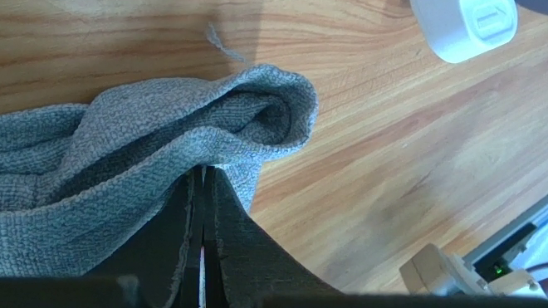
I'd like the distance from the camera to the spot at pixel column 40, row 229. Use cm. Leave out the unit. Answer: 10.4
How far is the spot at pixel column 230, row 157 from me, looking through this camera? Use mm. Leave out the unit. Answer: 135
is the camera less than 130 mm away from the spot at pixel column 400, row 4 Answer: no
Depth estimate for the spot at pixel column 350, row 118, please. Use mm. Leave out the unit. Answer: 215
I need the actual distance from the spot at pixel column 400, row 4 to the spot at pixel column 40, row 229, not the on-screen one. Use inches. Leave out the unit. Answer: 5.4
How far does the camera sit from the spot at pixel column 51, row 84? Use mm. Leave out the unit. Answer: 111
